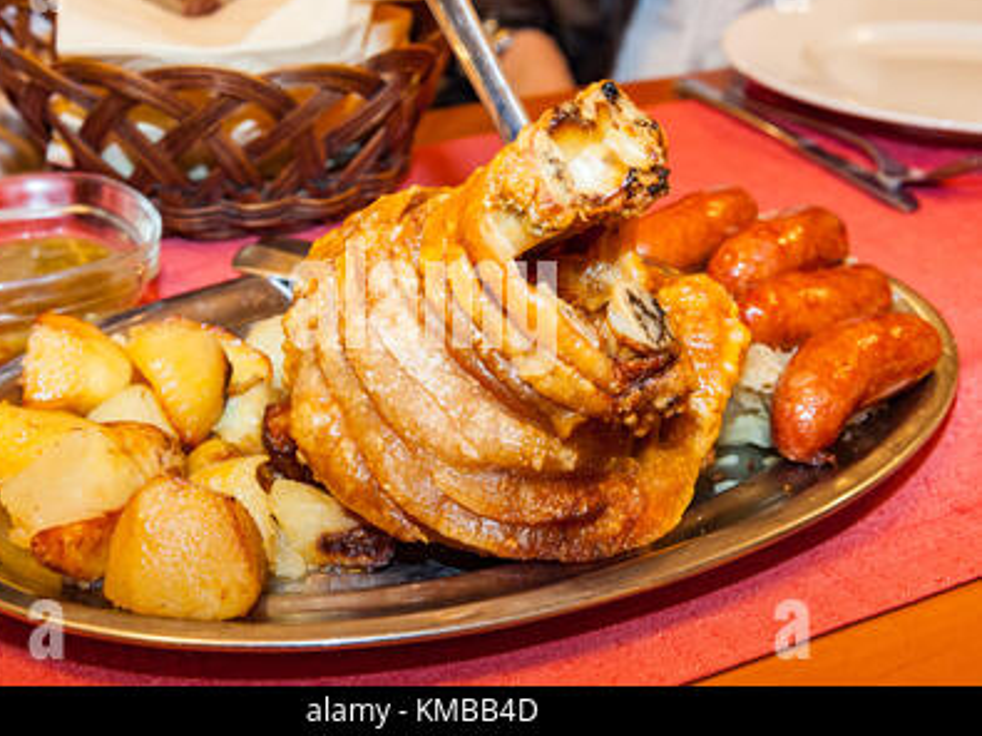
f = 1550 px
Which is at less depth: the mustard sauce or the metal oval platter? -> the metal oval platter
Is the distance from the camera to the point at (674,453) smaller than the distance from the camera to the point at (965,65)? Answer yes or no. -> yes
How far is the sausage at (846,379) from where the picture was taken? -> approximately 59.0 cm
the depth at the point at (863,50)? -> approximately 100.0 cm
